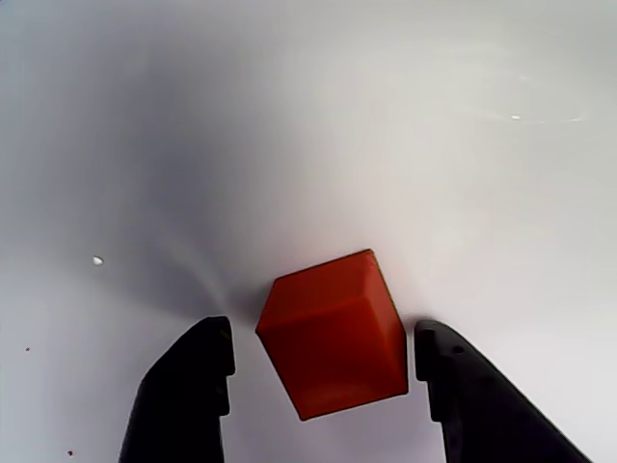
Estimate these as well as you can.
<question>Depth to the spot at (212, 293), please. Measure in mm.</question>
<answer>114</answer>
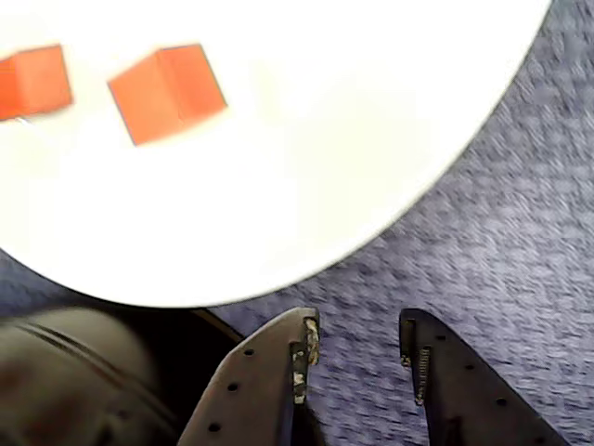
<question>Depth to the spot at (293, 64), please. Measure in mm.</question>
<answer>143</answer>
